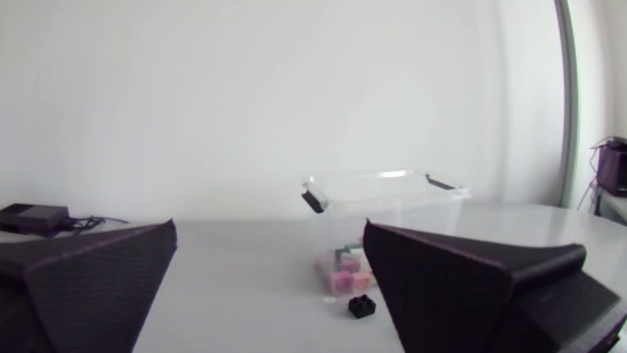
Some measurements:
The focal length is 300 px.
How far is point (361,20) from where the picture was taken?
Estimated at 76.8 cm.
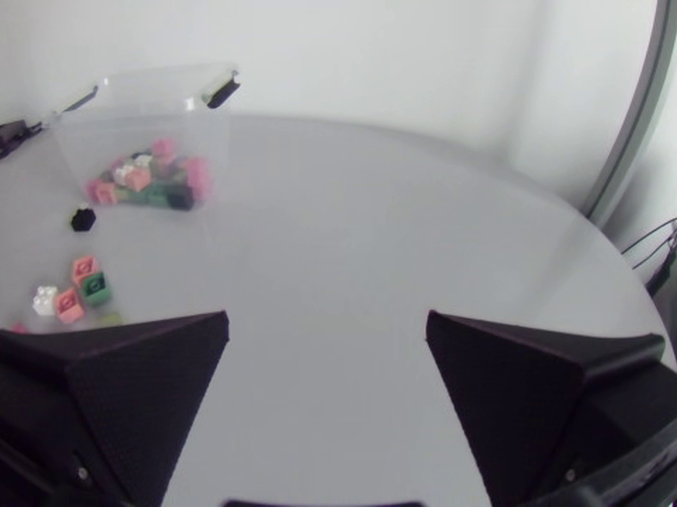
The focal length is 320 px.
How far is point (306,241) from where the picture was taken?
Estimated at 40.8 cm.
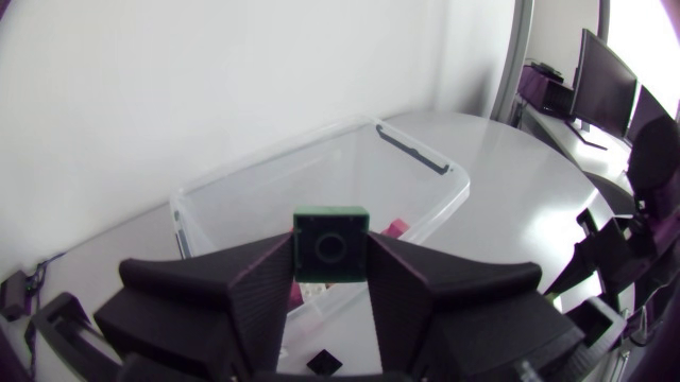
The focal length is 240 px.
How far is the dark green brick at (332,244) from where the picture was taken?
Estimated at 9.7 cm.
